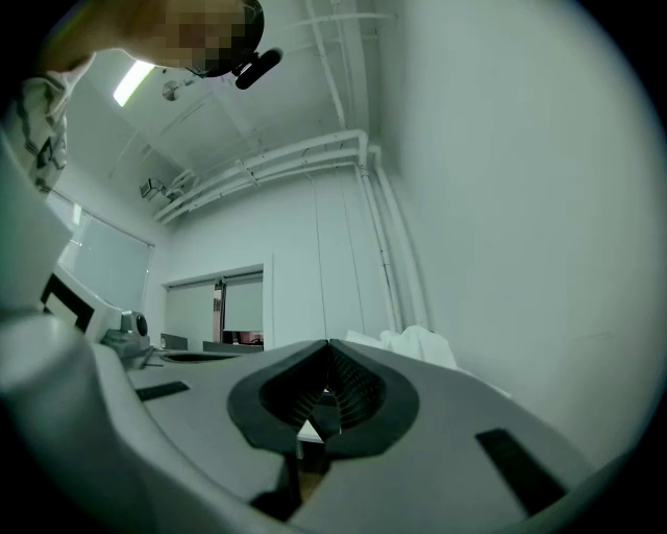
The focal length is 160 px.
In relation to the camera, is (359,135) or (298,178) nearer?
(359,135)

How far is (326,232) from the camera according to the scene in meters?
1.461

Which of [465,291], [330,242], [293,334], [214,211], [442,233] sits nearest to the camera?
[465,291]

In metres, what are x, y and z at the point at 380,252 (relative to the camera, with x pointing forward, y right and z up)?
(1.232, 0.392, 0.085)

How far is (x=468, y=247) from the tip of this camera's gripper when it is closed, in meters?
1.044

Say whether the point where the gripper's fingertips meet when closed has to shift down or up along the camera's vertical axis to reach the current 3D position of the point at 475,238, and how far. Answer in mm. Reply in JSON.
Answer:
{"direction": "up", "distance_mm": 191}

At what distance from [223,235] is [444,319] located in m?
2.471

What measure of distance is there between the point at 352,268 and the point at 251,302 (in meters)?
1.146

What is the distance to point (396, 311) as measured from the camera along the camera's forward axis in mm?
1077

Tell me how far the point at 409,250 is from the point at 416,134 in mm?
985

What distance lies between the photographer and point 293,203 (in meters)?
1.649

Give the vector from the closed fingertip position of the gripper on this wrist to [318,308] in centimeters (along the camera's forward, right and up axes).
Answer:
(115.5, -10.6, -31.4)

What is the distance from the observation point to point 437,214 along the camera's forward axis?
103.2cm

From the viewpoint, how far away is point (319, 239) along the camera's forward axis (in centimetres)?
145.2

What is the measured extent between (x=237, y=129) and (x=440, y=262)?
9.218 ft

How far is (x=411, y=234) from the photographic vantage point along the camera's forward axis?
1.295 metres

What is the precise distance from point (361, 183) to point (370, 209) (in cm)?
33.8

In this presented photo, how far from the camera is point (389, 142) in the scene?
1581mm

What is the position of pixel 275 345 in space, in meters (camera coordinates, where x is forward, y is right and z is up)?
(1.224, -0.485, -0.708)

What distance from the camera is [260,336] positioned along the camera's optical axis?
1.442 m

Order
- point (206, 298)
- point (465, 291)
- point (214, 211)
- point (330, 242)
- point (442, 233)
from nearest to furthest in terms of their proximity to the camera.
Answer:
1. point (465, 291)
2. point (442, 233)
3. point (330, 242)
4. point (206, 298)
5. point (214, 211)

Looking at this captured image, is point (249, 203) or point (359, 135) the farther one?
point (249, 203)

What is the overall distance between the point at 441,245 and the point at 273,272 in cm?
145.1

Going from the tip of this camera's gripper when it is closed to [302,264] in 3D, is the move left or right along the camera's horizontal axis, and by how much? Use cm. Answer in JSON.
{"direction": "left", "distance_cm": 25.8}

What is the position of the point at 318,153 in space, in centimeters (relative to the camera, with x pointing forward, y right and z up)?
(146.9, -14.5, 116.0)

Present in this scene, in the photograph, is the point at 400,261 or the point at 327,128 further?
the point at 327,128

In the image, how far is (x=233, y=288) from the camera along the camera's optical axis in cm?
167.7
